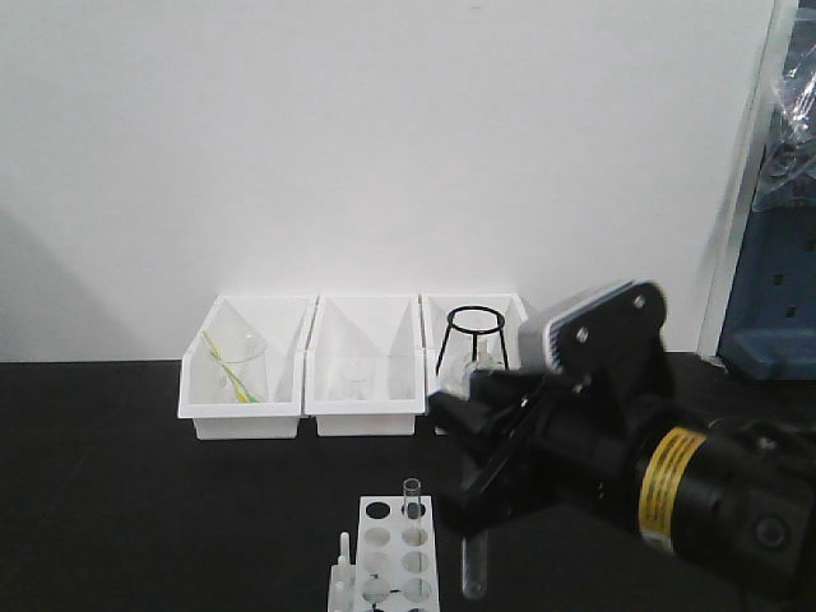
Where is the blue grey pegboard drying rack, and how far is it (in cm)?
(769, 332), 100.1 cm
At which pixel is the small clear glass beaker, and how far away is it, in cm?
(356, 389), 92.6 cm
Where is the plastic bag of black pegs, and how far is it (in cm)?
(786, 176), 83.3 cm
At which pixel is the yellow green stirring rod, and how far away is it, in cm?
(245, 395), 89.9 cm
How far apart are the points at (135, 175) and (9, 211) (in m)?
0.19
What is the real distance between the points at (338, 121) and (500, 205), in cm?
26.5
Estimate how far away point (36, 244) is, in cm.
94.0
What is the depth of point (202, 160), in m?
0.90
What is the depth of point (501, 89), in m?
0.87
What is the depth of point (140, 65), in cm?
84.3
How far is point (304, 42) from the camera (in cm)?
83.9
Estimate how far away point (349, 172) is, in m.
0.91
